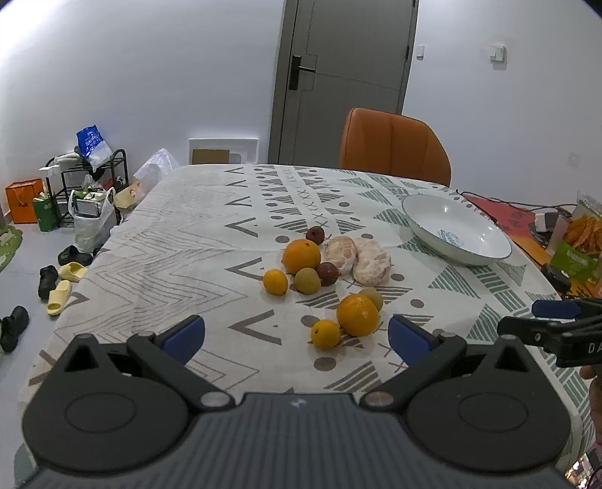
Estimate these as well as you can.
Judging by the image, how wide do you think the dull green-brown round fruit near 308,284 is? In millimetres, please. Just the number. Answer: 25
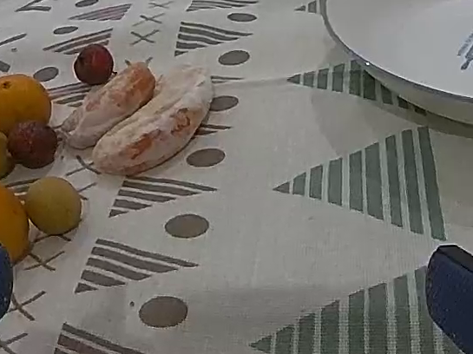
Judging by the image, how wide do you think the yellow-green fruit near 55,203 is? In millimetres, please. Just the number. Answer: 26
